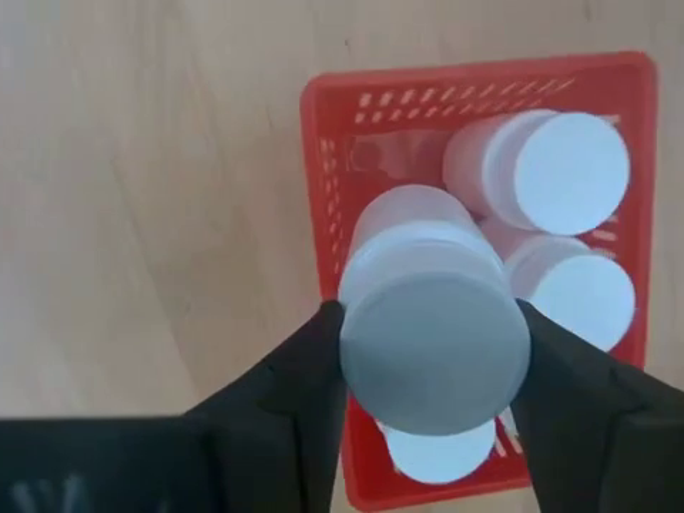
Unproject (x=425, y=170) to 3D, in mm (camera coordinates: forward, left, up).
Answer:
(200, -37, 38)

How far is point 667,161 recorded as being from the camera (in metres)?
0.211

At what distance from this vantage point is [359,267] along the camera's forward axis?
0.318ft

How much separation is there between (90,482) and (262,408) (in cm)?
2.7

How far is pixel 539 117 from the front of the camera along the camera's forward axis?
13.9cm

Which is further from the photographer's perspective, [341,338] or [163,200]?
[163,200]

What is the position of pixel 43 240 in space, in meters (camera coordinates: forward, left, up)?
(0.198, 0.125, 0.007)

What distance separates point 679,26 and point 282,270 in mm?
212

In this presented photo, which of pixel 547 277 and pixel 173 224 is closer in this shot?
pixel 547 277

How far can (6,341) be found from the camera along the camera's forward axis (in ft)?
0.684

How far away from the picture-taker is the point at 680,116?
20.8 cm

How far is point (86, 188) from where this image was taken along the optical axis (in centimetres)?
19.3

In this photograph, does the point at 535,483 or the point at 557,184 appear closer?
the point at 535,483

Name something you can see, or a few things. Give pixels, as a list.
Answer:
- red basket (327, 185)
- held bottle (436, 452)

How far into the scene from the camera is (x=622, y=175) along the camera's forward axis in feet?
0.446

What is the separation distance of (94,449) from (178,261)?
175 millimetres

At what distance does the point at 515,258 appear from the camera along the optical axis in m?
0.151
